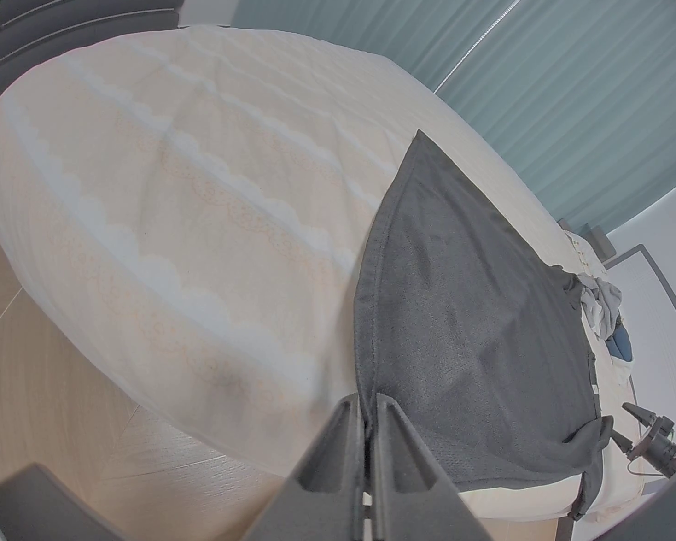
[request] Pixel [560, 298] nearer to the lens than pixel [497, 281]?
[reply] no
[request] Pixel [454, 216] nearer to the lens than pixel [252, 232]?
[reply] no
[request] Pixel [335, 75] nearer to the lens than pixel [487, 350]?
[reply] no
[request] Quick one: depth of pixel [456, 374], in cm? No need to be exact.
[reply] around 14 cm
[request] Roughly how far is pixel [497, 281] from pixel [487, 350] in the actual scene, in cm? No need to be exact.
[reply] around 10 cm
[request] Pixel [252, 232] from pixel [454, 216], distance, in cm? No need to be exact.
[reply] around 22 cm
